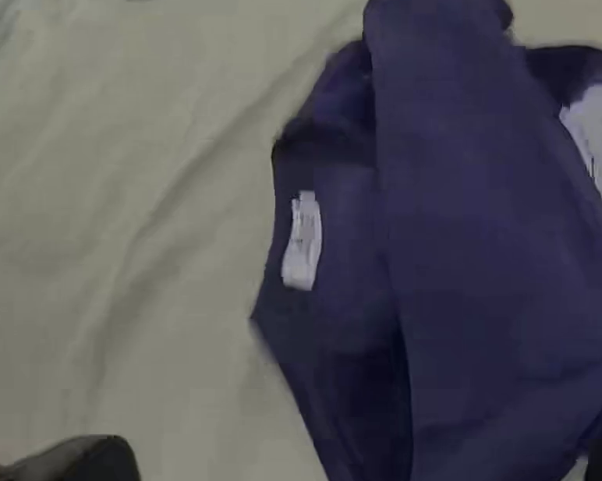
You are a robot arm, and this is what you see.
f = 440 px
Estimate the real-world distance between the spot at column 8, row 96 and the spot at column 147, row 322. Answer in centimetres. Approx. 36.2 centimetres
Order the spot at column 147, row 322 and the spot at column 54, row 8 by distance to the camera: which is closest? The spot at column 147, row 322
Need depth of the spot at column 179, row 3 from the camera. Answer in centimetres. Approx. 51.5 centimetres
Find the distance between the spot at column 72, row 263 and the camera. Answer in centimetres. Approx. 27.1 centimetres
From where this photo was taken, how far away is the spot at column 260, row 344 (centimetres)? Approx. 22.7 centimetres
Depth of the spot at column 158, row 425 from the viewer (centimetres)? Approx. 20.5 centimetres
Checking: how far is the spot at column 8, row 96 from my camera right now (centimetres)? Approx. 41.5 centimetres
